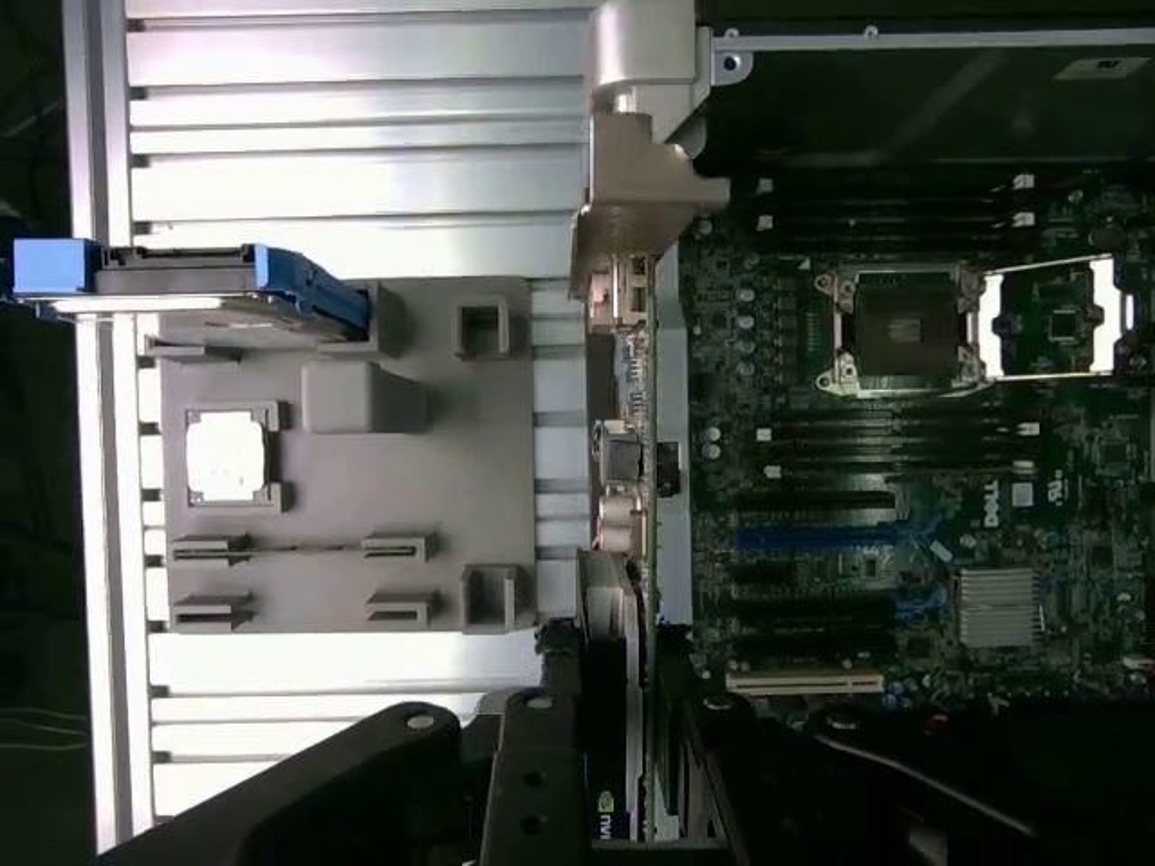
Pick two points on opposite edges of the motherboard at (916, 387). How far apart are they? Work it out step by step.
True size: about 30.1 cm
Endpoints: (916, 177), (916, 706)
Apparent size = 706 - 177 = 529 px
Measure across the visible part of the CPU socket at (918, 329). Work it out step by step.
True size: about 7.9 cm
Endpoints: (835, 331), (976, 328)
Apparent size = sqrt((976 - 835)^2 + (331 - 328)^2) = 141 px
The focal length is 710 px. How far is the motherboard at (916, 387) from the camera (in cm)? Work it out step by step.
Depth = focal length * true size / apparent size = 710 * 30.1 / 529 = 40.4 cm
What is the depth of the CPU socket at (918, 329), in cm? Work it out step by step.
Depth = focal length * true size / apparent size = 710 * 7.9 / 141 = 39.8 cm
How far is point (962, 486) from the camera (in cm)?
40.2
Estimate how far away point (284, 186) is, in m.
0.42
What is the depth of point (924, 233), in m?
0.40
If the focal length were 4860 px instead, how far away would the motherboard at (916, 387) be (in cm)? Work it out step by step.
Depth = focal length * true size / apparent size = 4860 * 30.1 / 529 = 276.5 cm
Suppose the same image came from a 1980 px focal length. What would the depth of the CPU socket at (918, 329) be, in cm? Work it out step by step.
Depth = focal length * true size / apparent size = 1980 * 7.9 / 141 = 110.9 cm
